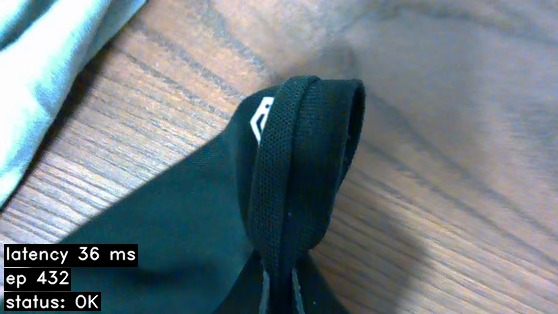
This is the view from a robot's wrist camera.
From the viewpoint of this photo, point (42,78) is 4.2 in away.
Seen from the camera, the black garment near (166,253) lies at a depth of 5.3 in.
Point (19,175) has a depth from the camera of 4.8 in.
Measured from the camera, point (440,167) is 5.2 in away.
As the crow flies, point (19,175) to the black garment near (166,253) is 2.8 in.
